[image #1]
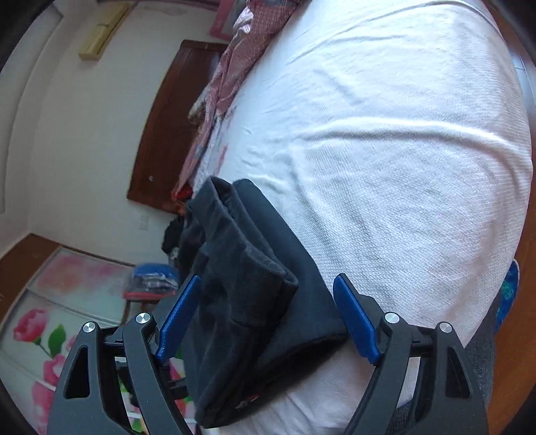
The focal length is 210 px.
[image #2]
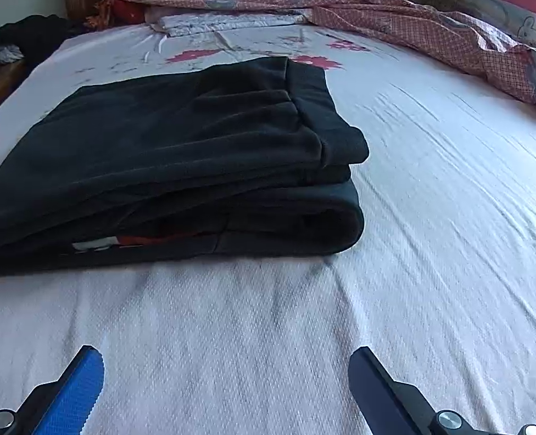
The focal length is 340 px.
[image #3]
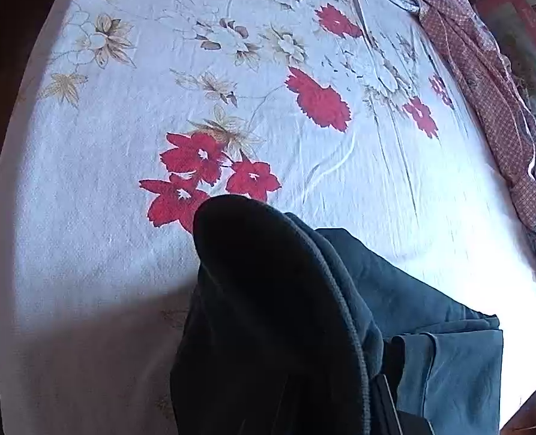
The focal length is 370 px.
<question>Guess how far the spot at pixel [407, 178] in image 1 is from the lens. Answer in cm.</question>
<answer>8.5</answer>
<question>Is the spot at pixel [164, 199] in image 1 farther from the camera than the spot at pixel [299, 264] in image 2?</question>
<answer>yep</answer>
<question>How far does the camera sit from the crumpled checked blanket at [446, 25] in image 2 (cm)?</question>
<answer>70.2</answer>
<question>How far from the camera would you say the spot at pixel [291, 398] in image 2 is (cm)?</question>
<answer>14.4</answer>
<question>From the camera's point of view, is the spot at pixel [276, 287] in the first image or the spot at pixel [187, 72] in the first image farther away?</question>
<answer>spot at pixel [187, 72] in the first image</answer>
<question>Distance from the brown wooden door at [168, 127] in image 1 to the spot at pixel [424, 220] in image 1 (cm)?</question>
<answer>201.1</answer>
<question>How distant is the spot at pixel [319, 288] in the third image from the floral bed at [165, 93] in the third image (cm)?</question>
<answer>25.7</answer>
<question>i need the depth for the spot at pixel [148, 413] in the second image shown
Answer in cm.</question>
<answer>13.2</answer>
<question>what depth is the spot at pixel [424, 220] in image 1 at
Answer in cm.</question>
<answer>7.6</answer>
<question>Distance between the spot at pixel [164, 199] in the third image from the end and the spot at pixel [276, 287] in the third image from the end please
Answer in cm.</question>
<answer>197.0</answer>
